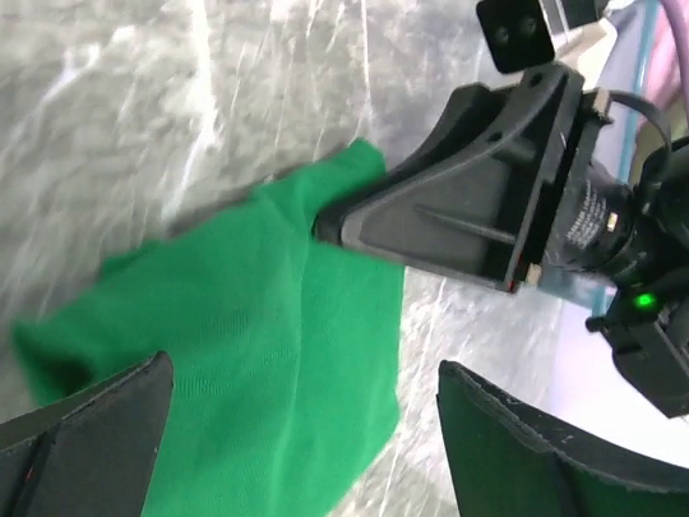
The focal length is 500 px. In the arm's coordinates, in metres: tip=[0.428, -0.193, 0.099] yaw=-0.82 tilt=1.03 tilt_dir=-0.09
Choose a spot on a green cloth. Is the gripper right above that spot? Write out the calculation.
Green cloth: at (274, 322)
Where the gripper would land: (196, 333)
Offset right in the image ~ 0.035 m
Offset up in the image ~ -0.003 m
Image right, in the arm's axes = (cos(yaw), sin(yaw)) = (cos(-0.82), sin(-0.82)) = (0.682, -0.731)
Image up, in the arm's axes = (-sin(yaw), cos(yaw)) = (0.731, 0.682)
Move = offset right * image right + offset up * image up = 0.035 * (0.682, -0.731) + (-0.003) * (0.731, 0.682) = (0.022, -0.028) m
New position = tip + move = (0.428, -0.193) + (0.022, -0.028) = (0.450, -0.221) m
Distance to move = sqrt(0.022**2 + (-0.028)**2) = 0.036 m
Lined up (within 0.02 m)? 0.036 >= 0.02, so no
